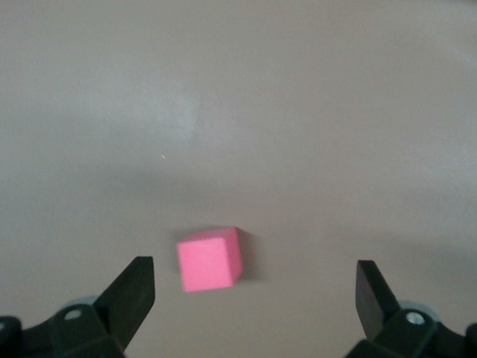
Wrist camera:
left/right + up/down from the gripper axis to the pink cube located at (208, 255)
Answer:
left by 7.2 centimetres, down by 8.6 centimetres
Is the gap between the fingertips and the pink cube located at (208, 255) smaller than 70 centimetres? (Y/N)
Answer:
Y
